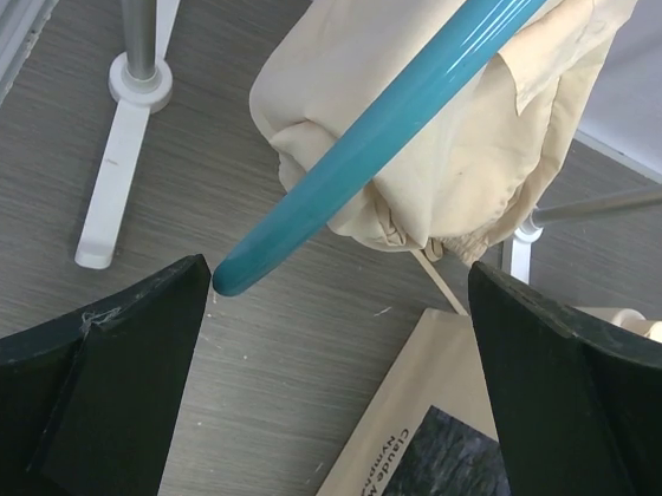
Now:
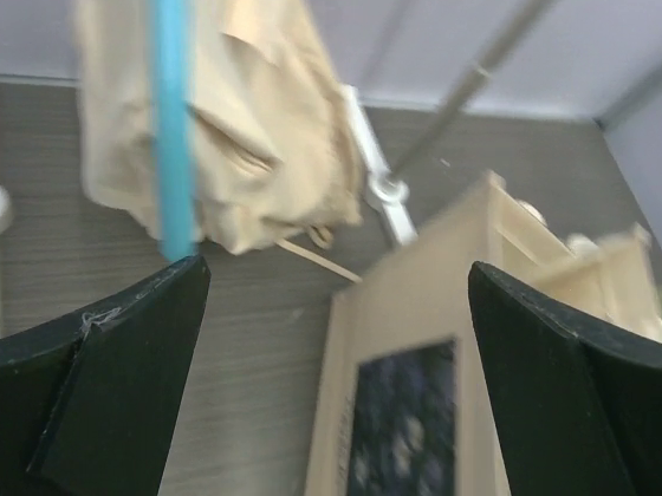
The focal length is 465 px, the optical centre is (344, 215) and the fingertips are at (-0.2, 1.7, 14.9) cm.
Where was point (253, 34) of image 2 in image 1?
[523, 72]
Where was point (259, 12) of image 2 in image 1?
[551, 59]
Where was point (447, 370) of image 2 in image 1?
out of view
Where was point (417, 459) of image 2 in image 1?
out of view
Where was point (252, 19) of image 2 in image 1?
[537, 60]
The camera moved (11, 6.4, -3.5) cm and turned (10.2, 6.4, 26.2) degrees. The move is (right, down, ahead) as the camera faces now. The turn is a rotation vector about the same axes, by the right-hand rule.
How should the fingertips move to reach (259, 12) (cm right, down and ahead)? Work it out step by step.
In image 1: (551, 59)
Lens distortion: small
Without the rotation = (551, 59) rotated by (-10.2, -6.4, -26.2) degrees = (420, 91)
Parallax in x = 420 - 259 = 161 px
Pixels from centre = 420 - 344 = 76 px
Depth = (focal length × move right - pixels from centre × move ahead) / parallax = (465 × 11 - 76 × (-3.5)) / 161 = (5115 - (-266)) / 161 = 5381 / 161 = 33.4 cm
Right of the camera ≈ -6.1 cm
Down from the camera ≈ -14.8 cm
Offset = (right, down, depth) - fingertips = (-6.1, -14.8, 33.4) - (-0.2, 1.7, 14.9) = (-5.9, -16.5, 18.5) cm
Between the fingers? no
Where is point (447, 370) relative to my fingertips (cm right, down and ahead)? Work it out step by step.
In image 1: out of view, so can't triangulate
Depth by eye ≈ 31.2 cm
Right of the camera = (x - centre x) × depth / focal length = (447 - 344) × 31.2 / 465 = 6.9 cm
Down from the camera = (y - centre y) × depth / focal length = (370 - 215) × 31.2 / 465 = 10.4 cm
Offset = (right, down, depth) - fingertips = (6.9, 10.4, 31.2) - (-0.2, 1.7, 14.9) = (7.1, 8.7, 16.3) cm
Between the fingers? no
